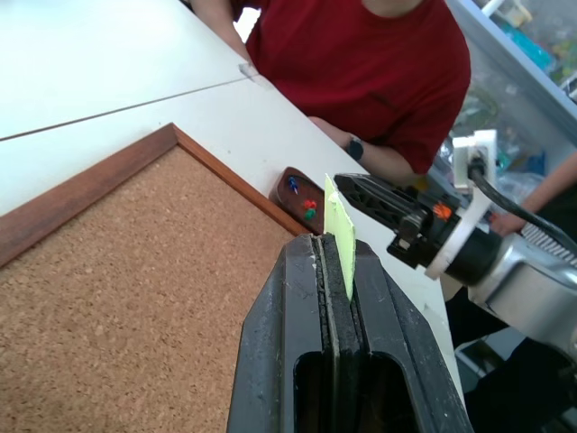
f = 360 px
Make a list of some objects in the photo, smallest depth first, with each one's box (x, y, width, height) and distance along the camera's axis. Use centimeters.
- cork board: [0, 145, 296, 288], 16.6 cm
- brown wooden tray: [269, 167, 55, 68], 34.2 cm
- black wristwatch: [346, 134, 17, 27], 75.8 cm

